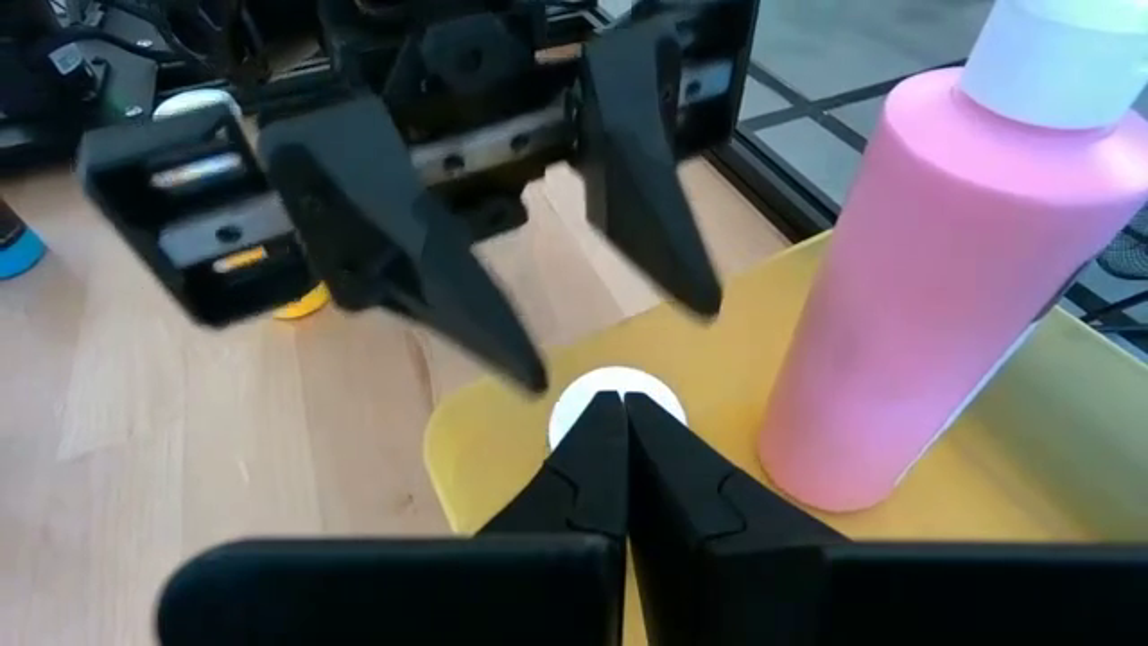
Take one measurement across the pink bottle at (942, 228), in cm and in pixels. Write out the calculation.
Physical size ≈ 4.8 cm
Edges: (865, 161), (1040, 315)
Size in the image = √((1040 - 865)² + (315 - 161)²) = 233 px
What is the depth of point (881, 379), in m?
0.15
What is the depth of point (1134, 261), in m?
1.27
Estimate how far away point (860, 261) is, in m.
0.14
